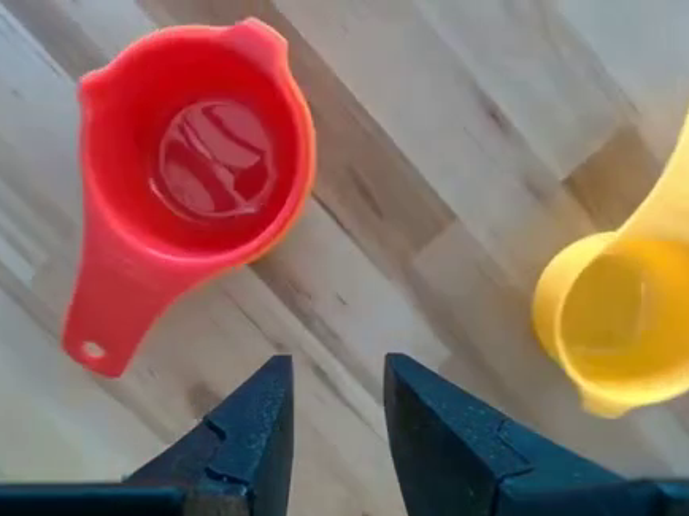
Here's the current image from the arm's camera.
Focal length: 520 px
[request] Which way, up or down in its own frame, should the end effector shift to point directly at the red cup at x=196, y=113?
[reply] Up
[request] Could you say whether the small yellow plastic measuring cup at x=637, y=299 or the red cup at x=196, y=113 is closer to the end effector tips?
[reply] The red cup
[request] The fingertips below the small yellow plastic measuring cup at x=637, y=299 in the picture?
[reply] Yes
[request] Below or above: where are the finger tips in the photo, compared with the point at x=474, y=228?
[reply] Below
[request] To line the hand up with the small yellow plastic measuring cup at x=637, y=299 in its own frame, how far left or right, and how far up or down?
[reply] Right: 14.9 cm; down: 3.4 cm
